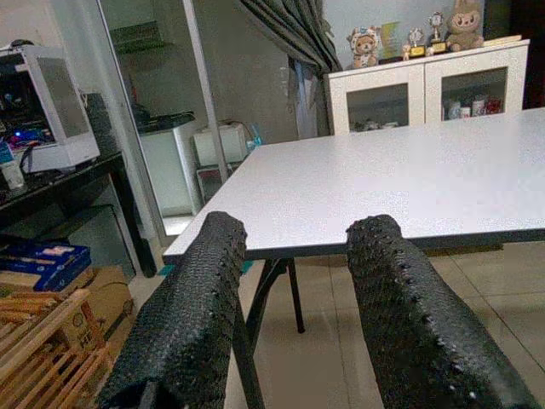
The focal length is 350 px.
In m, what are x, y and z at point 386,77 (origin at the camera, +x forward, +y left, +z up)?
(1.204, -0.408, 0.436)

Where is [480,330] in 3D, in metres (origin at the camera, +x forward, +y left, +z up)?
(0.060, -0.037, -0.023)

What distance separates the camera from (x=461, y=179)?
1.769ft

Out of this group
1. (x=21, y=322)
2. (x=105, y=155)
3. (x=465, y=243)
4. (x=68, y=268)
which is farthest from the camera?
(x=105, y=155)

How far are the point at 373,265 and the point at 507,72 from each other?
1402mm

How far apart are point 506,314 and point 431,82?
798 mm

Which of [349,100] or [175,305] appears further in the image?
[349,100]

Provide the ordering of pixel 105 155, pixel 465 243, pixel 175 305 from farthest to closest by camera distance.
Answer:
pixel 105 155
pixel 465 243
pixel 175 305

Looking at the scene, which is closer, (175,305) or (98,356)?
(175,305)

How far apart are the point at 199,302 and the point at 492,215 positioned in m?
0.45

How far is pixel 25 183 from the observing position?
3.525 ft

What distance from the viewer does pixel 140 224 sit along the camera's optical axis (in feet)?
5.06

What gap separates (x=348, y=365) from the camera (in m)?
1.00

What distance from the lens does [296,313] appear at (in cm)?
114.4

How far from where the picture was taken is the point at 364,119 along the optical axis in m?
1.27

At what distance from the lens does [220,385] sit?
0.227 ft

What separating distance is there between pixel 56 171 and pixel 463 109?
4.807 feet

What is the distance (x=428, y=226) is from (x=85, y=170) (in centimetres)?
117.4

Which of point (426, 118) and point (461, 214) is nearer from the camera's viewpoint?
point (461, 214)

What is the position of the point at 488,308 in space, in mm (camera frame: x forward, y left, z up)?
(1088, -698, -345)

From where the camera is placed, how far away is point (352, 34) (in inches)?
53.45

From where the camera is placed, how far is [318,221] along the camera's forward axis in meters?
0.48

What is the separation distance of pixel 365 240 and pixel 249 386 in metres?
0.61
